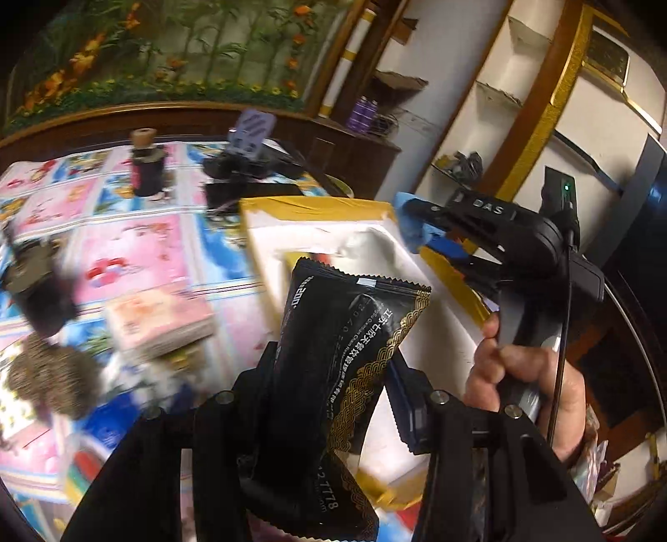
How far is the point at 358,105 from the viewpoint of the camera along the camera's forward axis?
1.192 meters

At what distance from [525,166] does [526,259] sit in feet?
3.768

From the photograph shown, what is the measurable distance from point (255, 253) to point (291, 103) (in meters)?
1.293

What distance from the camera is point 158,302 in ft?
0.498

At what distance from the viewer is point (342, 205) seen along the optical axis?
0.348m

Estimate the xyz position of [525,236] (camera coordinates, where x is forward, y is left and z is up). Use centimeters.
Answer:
(11.9, -11.5, 2.6)

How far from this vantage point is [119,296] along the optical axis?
6.75 inches

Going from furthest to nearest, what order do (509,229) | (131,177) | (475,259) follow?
1. (131,177)
2. (475,259)
3. (509,229)

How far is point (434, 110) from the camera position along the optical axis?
1.231m

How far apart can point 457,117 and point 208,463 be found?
4.449 feet

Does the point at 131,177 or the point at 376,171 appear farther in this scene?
the point at 376,171

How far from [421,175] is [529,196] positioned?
22.16 inches

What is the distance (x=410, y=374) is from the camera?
9.2 cm

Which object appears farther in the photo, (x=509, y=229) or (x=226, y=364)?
(x=226, y=364)

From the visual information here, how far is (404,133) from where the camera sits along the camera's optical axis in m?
1.434

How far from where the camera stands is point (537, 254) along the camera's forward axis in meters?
0.119

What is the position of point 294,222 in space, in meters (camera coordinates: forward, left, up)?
(0.325, 0.048, 0.076)
